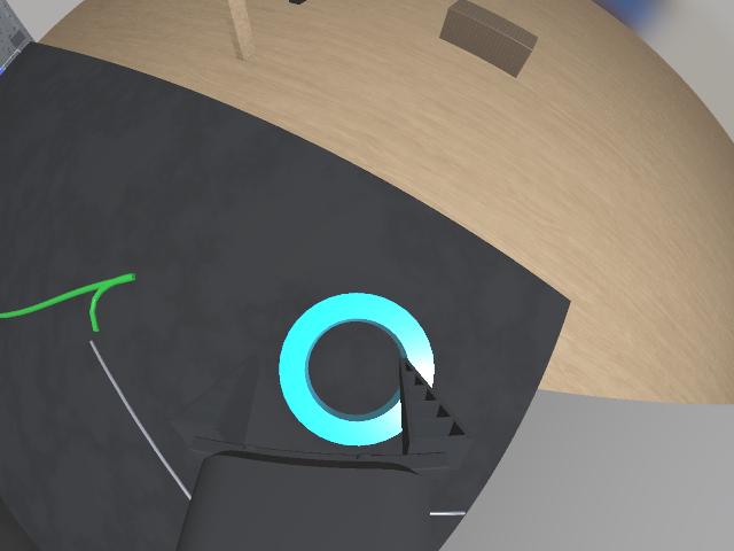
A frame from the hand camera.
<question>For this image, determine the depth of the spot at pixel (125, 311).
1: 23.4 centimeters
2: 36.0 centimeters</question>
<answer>1</answer>
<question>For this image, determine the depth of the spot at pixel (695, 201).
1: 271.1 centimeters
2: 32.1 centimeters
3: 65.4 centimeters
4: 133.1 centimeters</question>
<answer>4</answer>
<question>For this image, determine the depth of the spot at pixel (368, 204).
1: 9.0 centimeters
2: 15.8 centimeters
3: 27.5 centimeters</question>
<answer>3</answer>
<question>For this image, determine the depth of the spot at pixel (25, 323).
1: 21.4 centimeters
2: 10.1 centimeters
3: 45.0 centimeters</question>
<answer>1</answer>
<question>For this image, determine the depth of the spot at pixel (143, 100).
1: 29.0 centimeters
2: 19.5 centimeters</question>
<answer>1</answer>
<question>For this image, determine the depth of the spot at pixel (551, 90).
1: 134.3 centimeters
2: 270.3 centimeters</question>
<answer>1</answer>
